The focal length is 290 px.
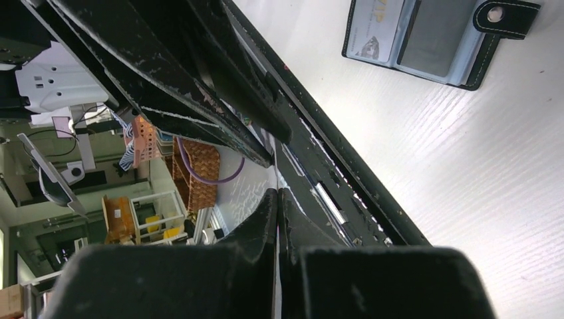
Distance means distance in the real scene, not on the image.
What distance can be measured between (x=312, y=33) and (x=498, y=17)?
0.23 metres

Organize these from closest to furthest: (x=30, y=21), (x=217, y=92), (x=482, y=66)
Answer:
(x=217, y=92)
(x=30, y=21)
(x=482, y=66)

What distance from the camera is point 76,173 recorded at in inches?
31.77

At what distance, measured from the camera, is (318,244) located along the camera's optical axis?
7.7cm

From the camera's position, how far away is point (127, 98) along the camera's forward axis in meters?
0.16

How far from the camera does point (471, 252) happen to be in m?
0.27

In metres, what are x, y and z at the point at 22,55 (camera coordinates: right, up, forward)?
(-0.188, 0.077, 0.208)

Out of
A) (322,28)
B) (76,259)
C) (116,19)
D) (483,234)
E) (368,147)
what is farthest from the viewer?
(322,28)

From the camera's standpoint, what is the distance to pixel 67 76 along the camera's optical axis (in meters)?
0.39

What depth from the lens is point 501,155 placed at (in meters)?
0.23

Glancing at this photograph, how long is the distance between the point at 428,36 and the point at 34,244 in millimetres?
5979

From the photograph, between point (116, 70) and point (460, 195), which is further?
point (460, 195)

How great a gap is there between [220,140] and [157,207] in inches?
213.63

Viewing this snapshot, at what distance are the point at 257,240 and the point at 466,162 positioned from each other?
0.24 metres

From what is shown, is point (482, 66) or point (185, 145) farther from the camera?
point (185, 145)

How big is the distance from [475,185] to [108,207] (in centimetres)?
488.1

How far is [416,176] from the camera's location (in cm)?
29.7

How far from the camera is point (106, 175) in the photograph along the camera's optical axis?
16.433 ft

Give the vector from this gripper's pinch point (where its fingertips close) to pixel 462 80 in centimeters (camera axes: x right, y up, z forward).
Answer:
(15.2, 8.3, 8.7)

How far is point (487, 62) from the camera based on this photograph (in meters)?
0.23

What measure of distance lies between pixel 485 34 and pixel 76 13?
0.26 meters

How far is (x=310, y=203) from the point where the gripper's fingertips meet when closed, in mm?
311

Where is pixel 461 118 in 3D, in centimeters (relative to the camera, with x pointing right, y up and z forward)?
(16.0, 3.7, 25.1)

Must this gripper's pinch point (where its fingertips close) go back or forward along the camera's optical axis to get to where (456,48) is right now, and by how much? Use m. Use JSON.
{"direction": "forward", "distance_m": 0.083}

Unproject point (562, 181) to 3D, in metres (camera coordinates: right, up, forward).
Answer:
(0.201, -0.015, 0.204)

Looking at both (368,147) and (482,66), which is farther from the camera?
(368,147)

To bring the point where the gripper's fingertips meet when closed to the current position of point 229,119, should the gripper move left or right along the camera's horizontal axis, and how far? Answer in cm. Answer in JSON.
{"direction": "left", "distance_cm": 2.4}
